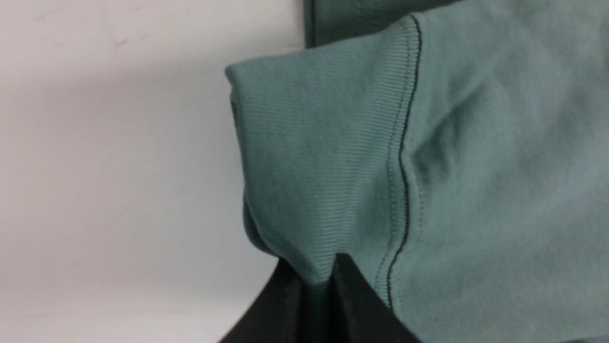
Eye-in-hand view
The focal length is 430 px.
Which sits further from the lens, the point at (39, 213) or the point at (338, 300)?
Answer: The point at (39, 213)
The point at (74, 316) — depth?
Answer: 7.1 inches
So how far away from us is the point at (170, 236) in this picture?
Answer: 6.7 inches
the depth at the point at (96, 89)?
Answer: 6.2 inches
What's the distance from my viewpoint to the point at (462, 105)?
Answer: 5.9 inches
